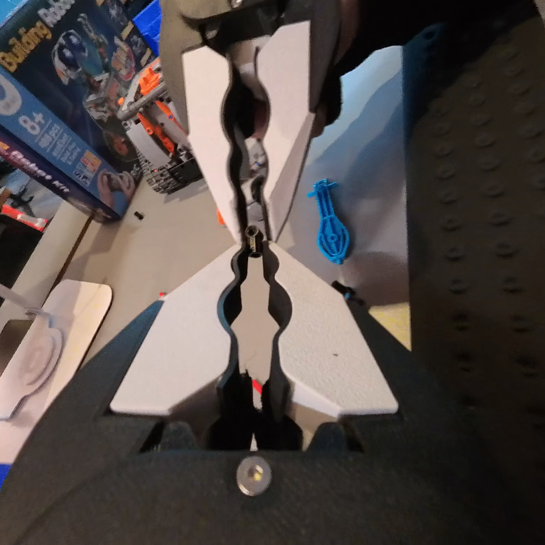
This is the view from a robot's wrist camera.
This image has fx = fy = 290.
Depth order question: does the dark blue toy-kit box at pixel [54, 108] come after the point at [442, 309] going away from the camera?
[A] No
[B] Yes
[B] Yes
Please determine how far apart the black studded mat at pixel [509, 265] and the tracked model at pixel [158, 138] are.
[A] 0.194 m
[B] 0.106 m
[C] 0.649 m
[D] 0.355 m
[D] 0.355 m
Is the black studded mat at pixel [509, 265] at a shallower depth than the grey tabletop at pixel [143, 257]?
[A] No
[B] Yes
[B] Yes
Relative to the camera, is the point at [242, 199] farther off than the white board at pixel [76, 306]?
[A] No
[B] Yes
[A] No
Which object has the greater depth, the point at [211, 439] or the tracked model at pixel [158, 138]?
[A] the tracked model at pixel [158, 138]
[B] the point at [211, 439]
[A] the tracked model at pixel [158, 138]
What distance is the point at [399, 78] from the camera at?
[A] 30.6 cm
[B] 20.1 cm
[A] 30.6 cm
